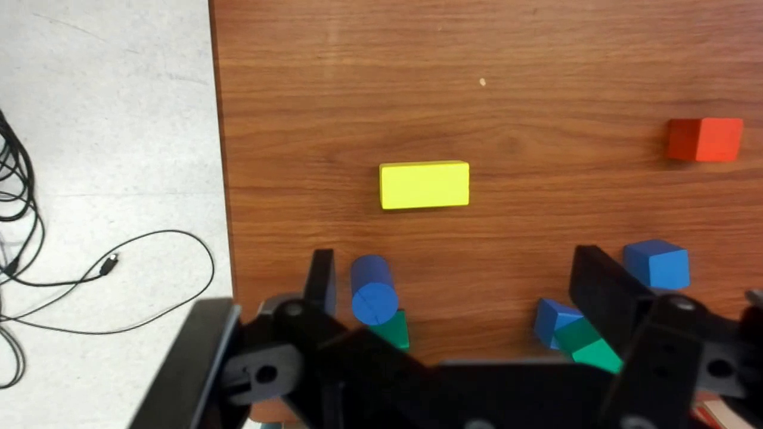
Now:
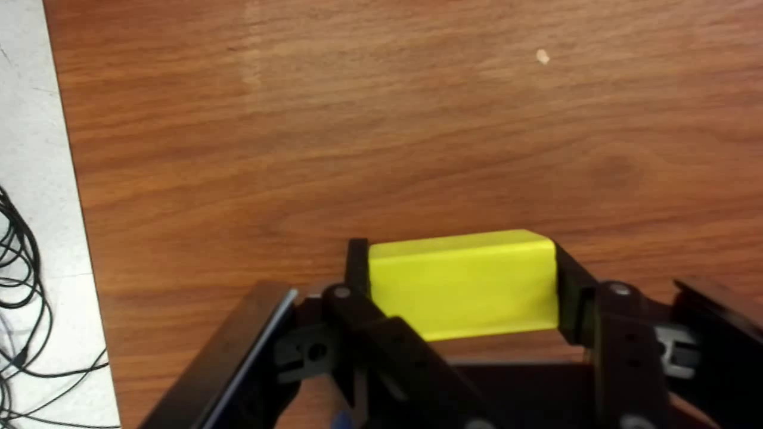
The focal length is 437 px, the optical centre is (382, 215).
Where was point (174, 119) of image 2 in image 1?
[282, 92]
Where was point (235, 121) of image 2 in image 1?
[316, 97]
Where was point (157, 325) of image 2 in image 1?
[260, 206]
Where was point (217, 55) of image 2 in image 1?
[311, 60]
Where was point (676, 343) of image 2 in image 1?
on the gripper
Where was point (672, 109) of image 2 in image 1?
[542, 117]
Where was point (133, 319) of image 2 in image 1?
[247, 201]
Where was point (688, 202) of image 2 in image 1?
[545, 165]
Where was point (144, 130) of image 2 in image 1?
[265, 96]
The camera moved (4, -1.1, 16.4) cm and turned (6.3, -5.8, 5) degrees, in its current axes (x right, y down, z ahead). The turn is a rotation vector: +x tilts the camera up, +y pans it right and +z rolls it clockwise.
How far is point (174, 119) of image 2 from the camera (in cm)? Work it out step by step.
Same point in image 1: (282, 92)
Lens distortion: small
With the camera's turn undone = (282, 92) rotated by (-6.3, 5.8, -5) degrees = (322, 151)
Disparity in x = 322 - 174 = 148 px
Pixels from centre = 322 - 382 = -60 px
Depth = (focal length * move right - pixels from centre * move ahead) / disparity = (437 * 4 - (-60) * 16.4) / 148 = (1748 - (-984)) / 148 = 2732 / 148 = 18.5 cm
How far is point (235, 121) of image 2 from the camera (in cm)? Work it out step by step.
Same point in image 1: (316, 97)
Lens distortion: small
With the camera's turn undone = (316, 97) rotated by (-6.3, 5.8, -5) degrees = (354, 152)
Disparity in x = 354 - 235 = 119 px
Pixels from centre = 354 - 382 = -28 px
Depth = (focal length * move right - pixels from centre * move ahead) / disparity = (437 * 4 - (-28) * 16.4) / 119 = (1748 - (-459.2)) / 119 = 2207.2 / 119 = 18.5 cm
